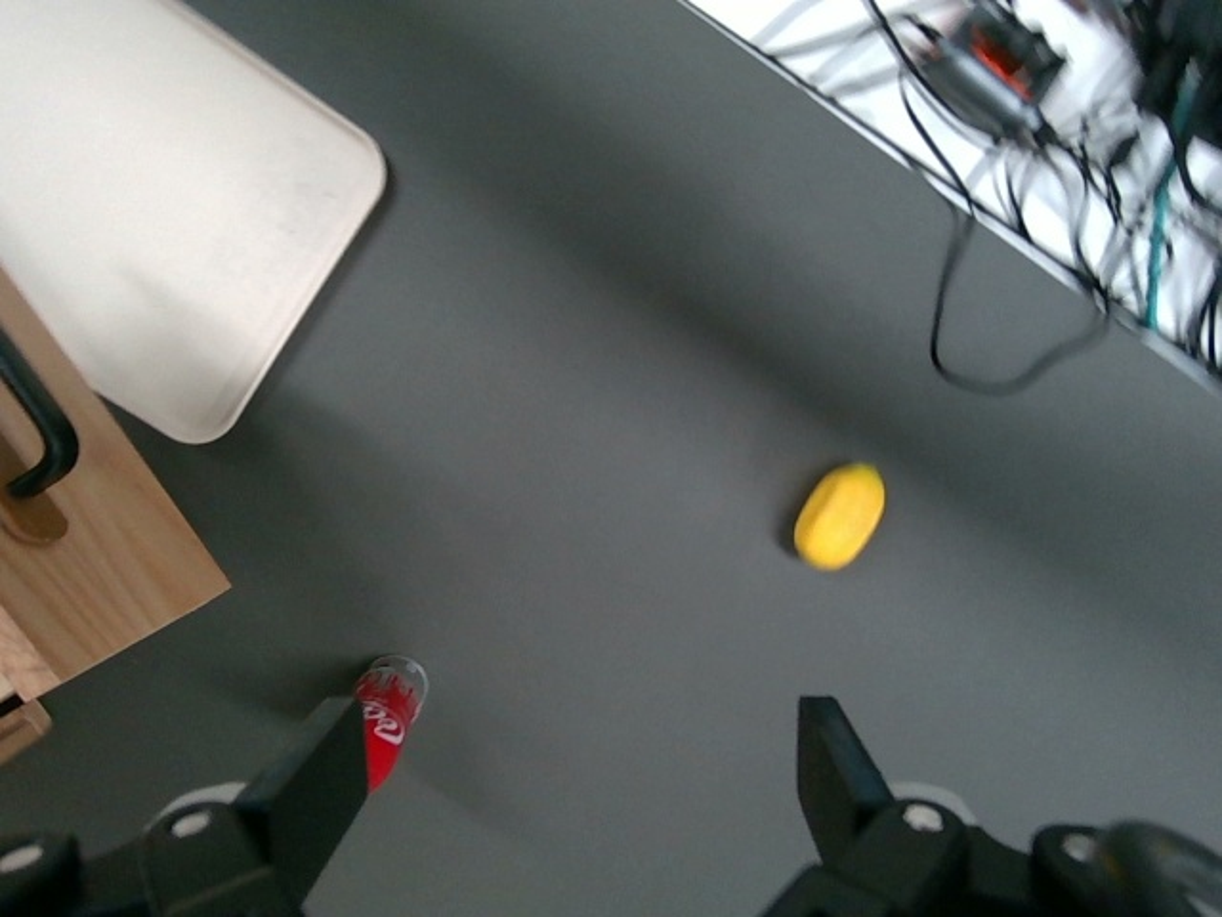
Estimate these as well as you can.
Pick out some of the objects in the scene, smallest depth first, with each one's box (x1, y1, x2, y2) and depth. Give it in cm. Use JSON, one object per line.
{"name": "white tray", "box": [0, 0, 386, 443], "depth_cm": 53.7}
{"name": "yellow lemon", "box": [794, 464, 886, 571], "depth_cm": 55.8}

